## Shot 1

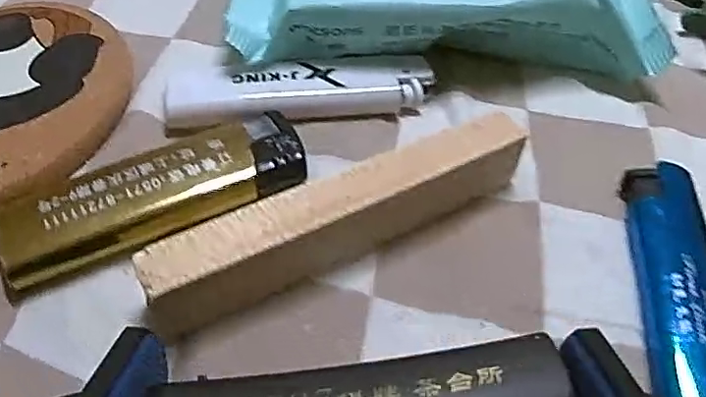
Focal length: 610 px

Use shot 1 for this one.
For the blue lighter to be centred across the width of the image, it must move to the left.
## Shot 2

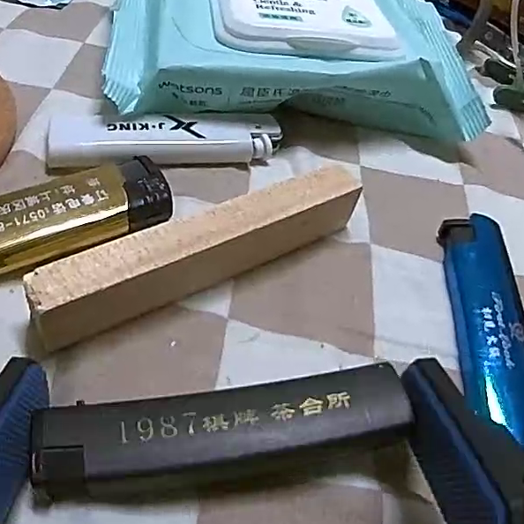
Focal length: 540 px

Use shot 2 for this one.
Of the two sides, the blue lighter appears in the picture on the right.
